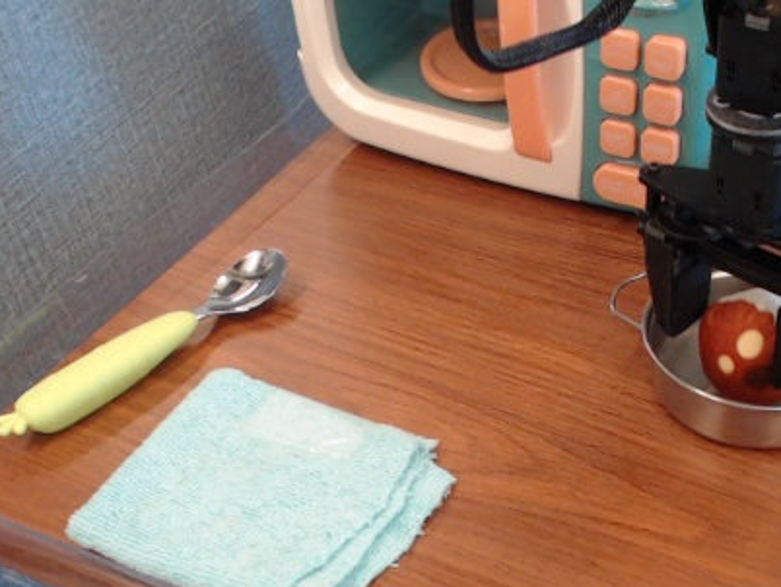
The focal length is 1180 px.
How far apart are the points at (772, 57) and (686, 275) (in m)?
0.111
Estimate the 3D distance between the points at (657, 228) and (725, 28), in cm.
9.2
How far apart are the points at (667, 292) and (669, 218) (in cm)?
3.0
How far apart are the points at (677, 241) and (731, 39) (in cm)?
9.0
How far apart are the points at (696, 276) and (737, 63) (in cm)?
10.9
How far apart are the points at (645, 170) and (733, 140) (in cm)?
5.6
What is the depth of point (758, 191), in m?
0.417
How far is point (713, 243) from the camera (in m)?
0.457
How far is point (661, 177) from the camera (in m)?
0.457
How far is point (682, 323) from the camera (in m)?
0.494
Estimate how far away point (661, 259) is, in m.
0.466
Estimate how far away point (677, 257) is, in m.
0.464
